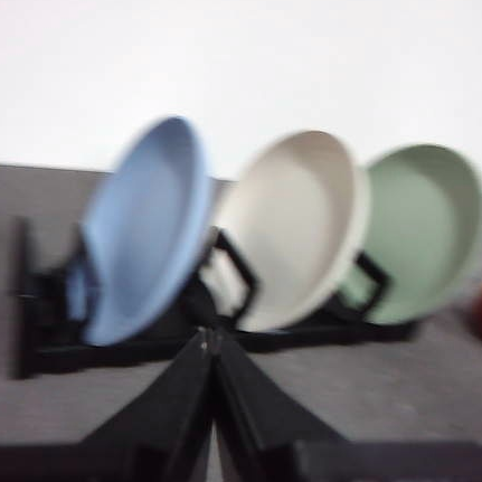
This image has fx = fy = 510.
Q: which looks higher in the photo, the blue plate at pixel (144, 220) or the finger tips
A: the blue plate at pixel (144, 220)
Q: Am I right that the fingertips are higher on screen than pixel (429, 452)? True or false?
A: true
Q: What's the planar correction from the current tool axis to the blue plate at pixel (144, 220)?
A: left: 5.9 centimetres; down: 6.5 centimetres
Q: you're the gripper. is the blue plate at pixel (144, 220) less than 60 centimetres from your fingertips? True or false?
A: true
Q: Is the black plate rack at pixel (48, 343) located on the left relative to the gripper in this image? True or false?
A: true
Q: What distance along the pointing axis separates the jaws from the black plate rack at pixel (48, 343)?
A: 23.5 centimetres
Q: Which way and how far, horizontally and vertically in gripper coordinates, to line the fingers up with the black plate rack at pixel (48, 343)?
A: left: 12.7 centimetres; down: 13.9 centimetres
